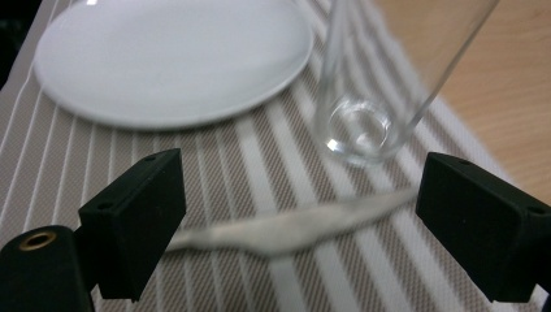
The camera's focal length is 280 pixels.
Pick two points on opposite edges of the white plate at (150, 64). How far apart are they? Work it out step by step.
Real size ≈ 19.0 cm
Edges: (34, 64), (304, 64)
Size in the image = 304 − 34 = 270 px
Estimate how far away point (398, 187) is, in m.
0.160
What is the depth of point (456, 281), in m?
0.132
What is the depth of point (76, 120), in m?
0.185
